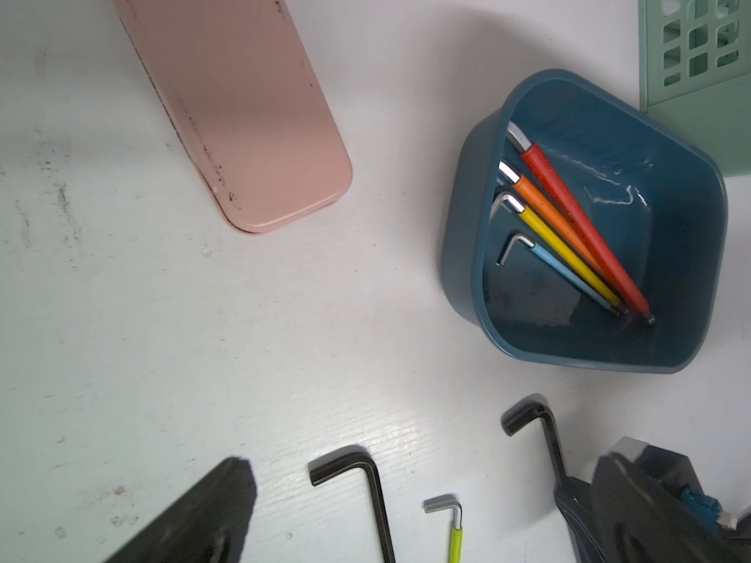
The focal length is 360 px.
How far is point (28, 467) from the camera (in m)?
0.172
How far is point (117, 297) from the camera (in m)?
0.182
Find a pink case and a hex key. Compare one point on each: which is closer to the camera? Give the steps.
Pink case: at (201, 3), depth ≈ 16.5 cm
Hex key: at (354, 458), depth ≈ 23.8 cm
Depths: 16.5 < 23.8
Closer to the camera: pink case
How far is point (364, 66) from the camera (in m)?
0.227
